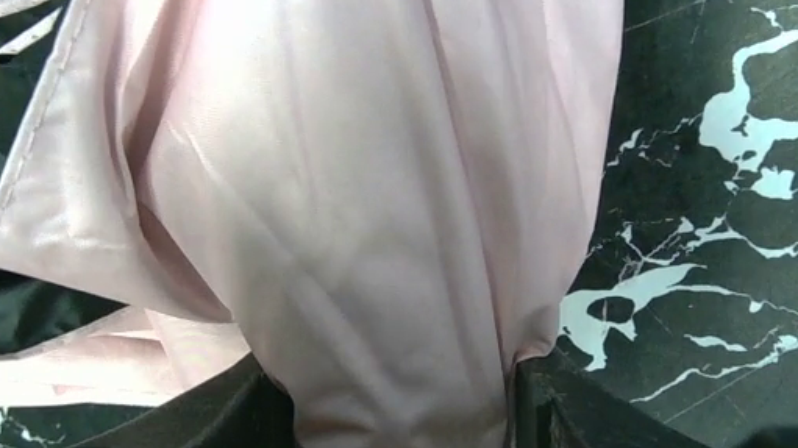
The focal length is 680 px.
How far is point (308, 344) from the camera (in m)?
0.096
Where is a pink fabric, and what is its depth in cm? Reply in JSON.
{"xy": [305, 163], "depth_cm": 8.7}
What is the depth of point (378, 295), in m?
0.093
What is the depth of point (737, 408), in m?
0.148
